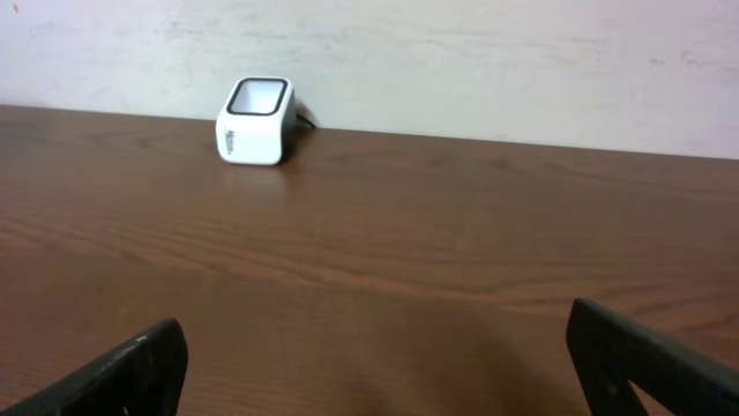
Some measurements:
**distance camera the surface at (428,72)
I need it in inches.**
20.8 in from the camera.

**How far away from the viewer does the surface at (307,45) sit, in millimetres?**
537 mm, roughly.

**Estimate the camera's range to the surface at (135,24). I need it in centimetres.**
Looks like 56.8 cm.

